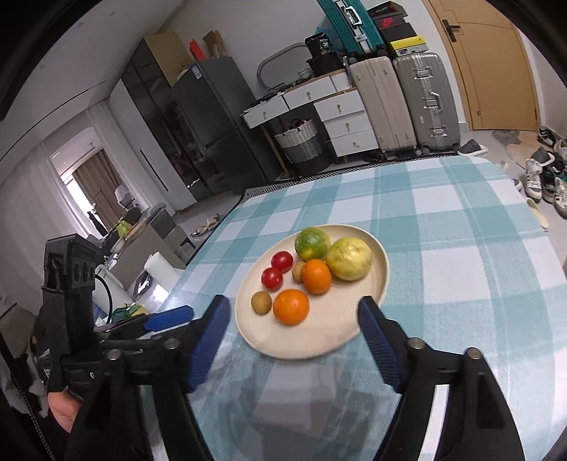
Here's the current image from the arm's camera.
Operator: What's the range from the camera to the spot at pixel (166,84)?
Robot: The spot at pixel (166,84) sits about 171.8 cm away.
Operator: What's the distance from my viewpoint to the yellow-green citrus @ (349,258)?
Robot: I'd say 23.0 cm.
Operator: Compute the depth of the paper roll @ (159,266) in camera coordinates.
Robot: Depth: 60.3 cm.
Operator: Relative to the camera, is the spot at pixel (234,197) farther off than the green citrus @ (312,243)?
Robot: yes
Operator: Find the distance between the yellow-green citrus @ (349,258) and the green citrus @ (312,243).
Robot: Straight line: 6.4 cm.
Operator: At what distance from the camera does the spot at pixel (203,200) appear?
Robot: Estimated at 294.5 cm.
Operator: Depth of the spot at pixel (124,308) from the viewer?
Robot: Around 55.2 cm.
